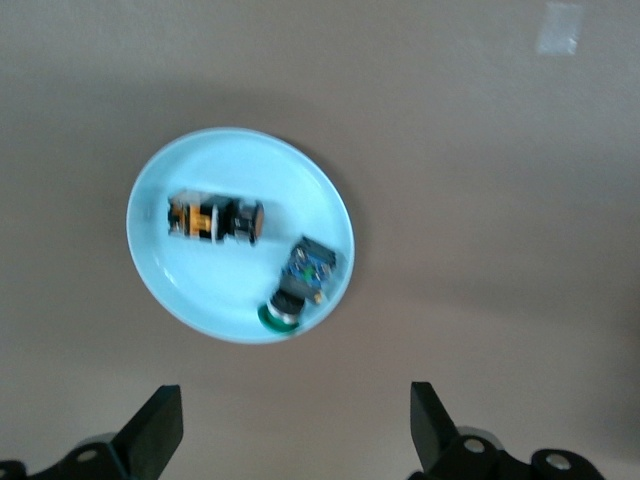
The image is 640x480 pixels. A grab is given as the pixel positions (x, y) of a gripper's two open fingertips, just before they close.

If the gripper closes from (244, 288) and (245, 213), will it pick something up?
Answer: No

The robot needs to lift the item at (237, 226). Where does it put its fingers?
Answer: [[200, 166], [233, 253]]

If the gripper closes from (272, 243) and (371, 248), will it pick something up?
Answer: Yes

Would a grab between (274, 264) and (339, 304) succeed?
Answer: Yes

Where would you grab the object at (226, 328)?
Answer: [[270, 260], [341, 308]]

